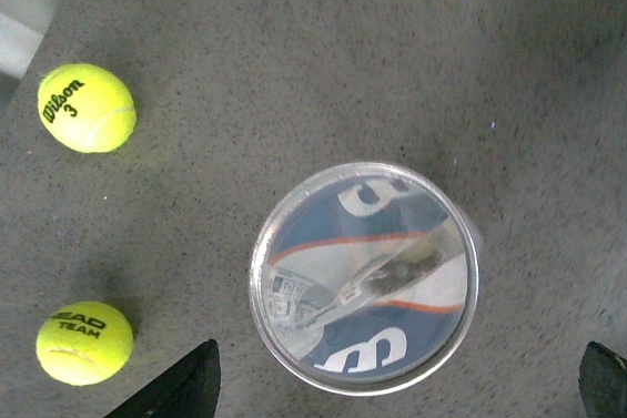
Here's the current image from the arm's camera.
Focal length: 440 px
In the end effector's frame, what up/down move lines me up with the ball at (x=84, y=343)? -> Down by 14.4 centimeters
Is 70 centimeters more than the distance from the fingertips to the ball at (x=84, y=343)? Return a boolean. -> True
